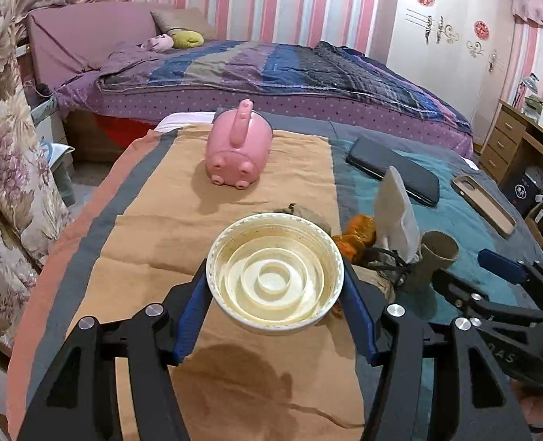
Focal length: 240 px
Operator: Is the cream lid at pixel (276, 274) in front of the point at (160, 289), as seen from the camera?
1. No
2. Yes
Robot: 2.
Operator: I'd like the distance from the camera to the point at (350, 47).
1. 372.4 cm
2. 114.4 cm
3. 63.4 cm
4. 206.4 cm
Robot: 4.
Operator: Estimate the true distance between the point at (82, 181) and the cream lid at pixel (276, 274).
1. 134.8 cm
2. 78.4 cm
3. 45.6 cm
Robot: 1.
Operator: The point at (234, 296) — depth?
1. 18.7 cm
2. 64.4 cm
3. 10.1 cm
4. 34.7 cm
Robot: 3.
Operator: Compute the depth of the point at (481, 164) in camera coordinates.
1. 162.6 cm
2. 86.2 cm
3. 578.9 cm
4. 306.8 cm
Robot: 1.
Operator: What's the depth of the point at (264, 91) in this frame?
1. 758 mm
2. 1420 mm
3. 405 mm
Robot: 1.
